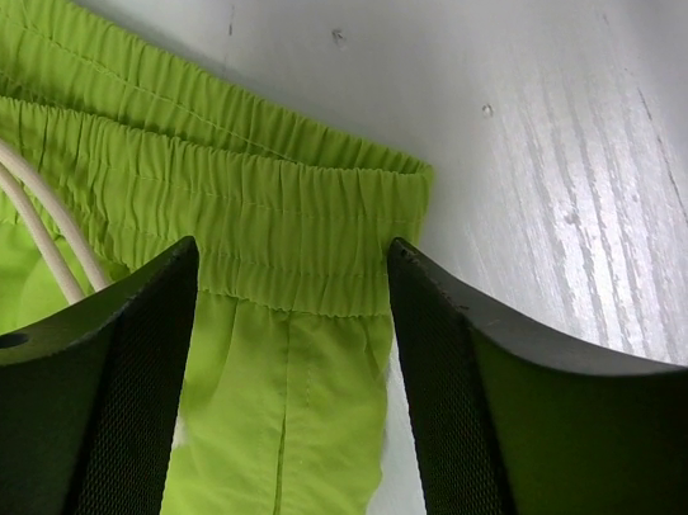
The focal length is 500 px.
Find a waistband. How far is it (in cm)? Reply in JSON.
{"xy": [158, 150], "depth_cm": 16.7}
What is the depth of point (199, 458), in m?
0.181
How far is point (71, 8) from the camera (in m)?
0.171
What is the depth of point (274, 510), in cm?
18.0
